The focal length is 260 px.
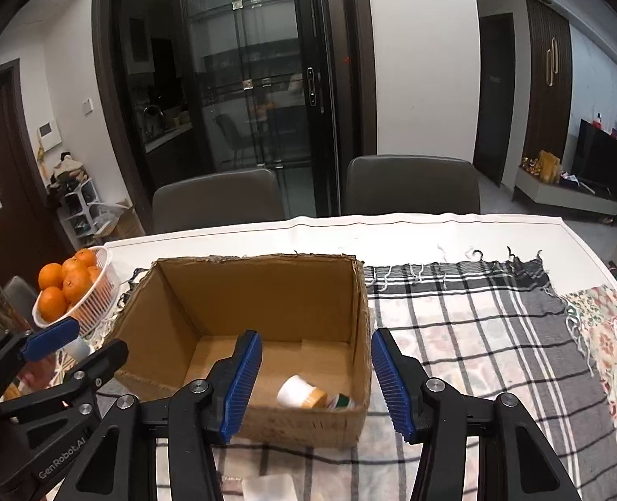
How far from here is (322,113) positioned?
1.288 m

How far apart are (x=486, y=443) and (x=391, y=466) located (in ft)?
0.754

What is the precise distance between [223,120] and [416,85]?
3.451ft

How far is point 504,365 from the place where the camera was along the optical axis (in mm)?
262

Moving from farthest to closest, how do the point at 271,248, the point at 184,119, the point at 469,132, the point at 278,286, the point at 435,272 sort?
the point at 184,119 > the point at 469,132 > the point at 271,248 > the point at 435,272 > the point at 278,286

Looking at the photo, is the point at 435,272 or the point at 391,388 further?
the point at 435,272

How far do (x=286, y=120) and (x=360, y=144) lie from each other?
0.428 m

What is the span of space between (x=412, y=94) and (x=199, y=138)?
1.192 metres

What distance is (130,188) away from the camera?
1435 mm

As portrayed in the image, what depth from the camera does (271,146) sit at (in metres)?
1.429

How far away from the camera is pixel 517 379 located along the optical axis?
238 mm

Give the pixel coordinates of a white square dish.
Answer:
(269, 494)

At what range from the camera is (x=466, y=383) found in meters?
0.258

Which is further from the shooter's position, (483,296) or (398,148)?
(398,148)

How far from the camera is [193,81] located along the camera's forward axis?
1131 mm

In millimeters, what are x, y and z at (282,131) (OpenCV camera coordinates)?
(-146, -674, 1368)

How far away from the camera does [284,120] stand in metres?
1.328

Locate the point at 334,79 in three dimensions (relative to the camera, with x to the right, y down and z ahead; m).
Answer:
(0.129, -0.923, 1.189)

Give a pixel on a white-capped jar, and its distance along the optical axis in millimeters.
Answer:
(301, 391), 238 millimeters
